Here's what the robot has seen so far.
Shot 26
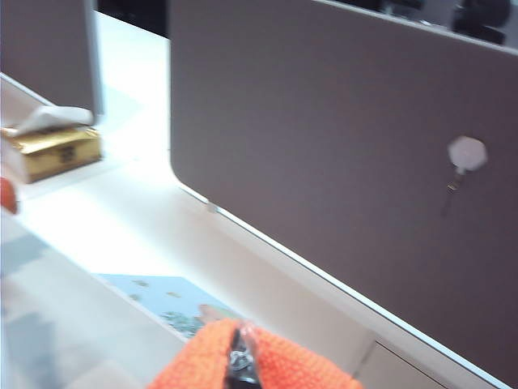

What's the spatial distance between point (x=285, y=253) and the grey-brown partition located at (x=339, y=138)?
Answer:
~219 millimeters
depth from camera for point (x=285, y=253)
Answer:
~564 millimeters
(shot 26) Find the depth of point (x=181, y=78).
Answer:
~534 millimeters
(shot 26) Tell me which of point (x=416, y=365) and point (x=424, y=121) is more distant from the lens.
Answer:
point (x=416, y=365)
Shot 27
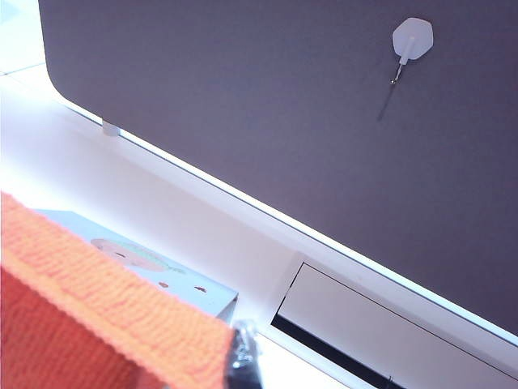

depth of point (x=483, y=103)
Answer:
~293 millimeters
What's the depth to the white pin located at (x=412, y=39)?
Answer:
~290 millimeters
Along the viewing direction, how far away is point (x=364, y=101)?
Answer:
~332 millimeters
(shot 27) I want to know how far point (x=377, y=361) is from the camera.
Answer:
~354 millimeters
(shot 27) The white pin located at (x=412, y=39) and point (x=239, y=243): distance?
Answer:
~264 millimeters
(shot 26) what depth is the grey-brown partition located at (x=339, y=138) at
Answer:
~419 millimeters
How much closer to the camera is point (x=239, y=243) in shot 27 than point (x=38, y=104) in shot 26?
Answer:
408 millimeters
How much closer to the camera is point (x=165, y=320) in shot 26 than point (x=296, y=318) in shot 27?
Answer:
50 millimeters
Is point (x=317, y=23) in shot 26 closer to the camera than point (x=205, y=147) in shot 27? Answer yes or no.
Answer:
yes
